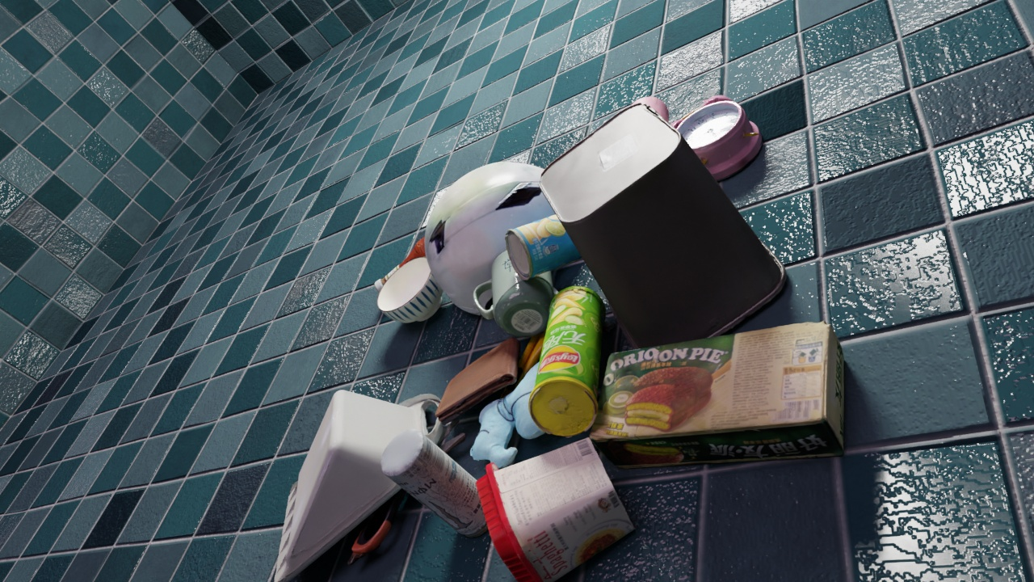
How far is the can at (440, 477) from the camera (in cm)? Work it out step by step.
Opposite edges: (386, 446), (486, 530)
True span across the line of sight: about 14.5 cm
Span in the image = sqrt((486 - 386)^2 + (530 - 446)^2) = 131 px
Focal length: about 740 px
Depth = focal length * true span / span in the image = 740 * 14.5 / 131 = 81.9 cm
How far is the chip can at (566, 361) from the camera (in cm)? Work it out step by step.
Opposite edges: (571, 286), (561, 437)
True span across the line of sight: about 17.3 cm
Span in the image = sqrt((571 - 561)^2 + (437 - 286)^2) = 151 px
Depth = focal length * true span / span in the image = 740 * 17.3 / 151 = 84.8 cm
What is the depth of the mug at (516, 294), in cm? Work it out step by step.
Opposite edges: (474, 289), (546, 325)
True span across the line of sight: about 11.0 cm
Span in the image = sqrt((546 - 474)^2 + (325 - 289)^2) = 80 px
Depth = focal length * true span / span in the image = 740 * 11.0 / 80 = 101.8 cm
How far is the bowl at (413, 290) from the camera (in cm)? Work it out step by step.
Opposite edges: (412, 259), (412, 322)
True span across the line of sight: about 10.5 cm
Span in the image = 322 - 259 = 63 px
Depth = focal length * true span / span in the image = 740 * 10.5 / 63 = 123.3 cm
